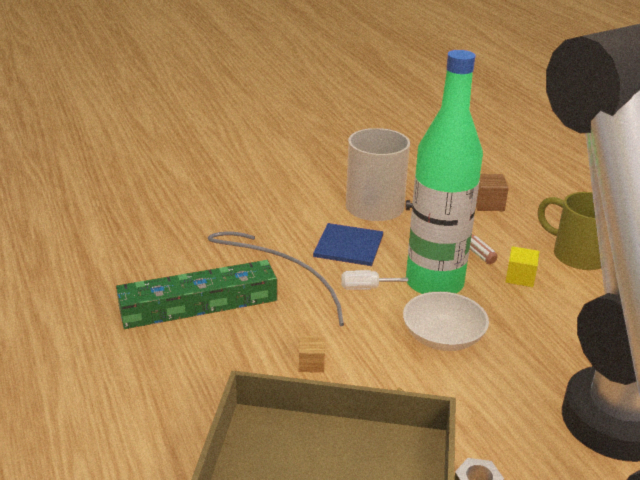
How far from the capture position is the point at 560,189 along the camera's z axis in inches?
49.68

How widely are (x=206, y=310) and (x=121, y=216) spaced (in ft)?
0.89

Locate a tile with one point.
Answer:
[348, 244]

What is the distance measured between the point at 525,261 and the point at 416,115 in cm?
53.5

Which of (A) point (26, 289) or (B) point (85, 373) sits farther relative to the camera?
(A) point (26, 289)

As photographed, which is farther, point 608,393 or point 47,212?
point 47,212

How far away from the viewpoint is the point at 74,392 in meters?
0.86

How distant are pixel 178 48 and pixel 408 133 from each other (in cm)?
61.8

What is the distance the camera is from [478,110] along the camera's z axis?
151.4 cm

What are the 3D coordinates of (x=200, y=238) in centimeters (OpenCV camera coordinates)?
(-16.5, -0.2, 112.2)

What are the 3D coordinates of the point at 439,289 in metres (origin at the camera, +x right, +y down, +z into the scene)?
(0.149, 0.062, 1.012)

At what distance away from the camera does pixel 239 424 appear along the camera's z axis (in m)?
0.82

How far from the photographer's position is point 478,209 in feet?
3.93

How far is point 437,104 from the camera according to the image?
5.033 feet

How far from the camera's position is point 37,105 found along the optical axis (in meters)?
1.49

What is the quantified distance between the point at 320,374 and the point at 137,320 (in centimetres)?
22.8

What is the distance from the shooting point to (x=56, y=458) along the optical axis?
0.79m

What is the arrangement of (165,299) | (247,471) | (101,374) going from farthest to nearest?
(165,299) → (101,374) → (247,471)
